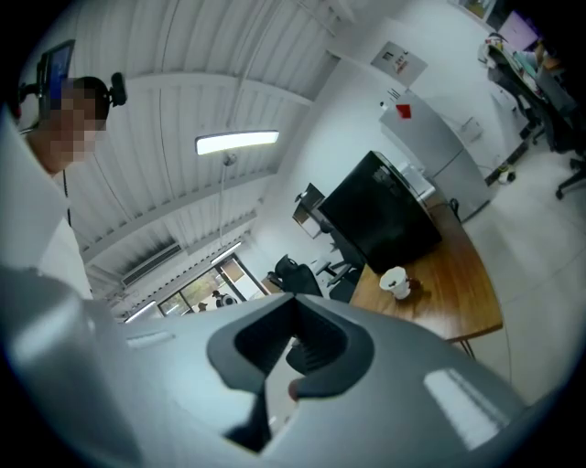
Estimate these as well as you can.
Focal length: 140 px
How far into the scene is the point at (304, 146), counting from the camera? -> Around 235 cm
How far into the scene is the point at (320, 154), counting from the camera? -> Around 222 cm
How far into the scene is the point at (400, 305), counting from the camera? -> Around 38 cm
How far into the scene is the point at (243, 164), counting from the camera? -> Around 234 cm
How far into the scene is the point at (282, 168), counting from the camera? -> Around 291 cm
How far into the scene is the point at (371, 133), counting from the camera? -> Around 158 cm
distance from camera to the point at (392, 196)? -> Around 45 cm
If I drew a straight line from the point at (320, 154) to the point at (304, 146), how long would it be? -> Around 38 cm
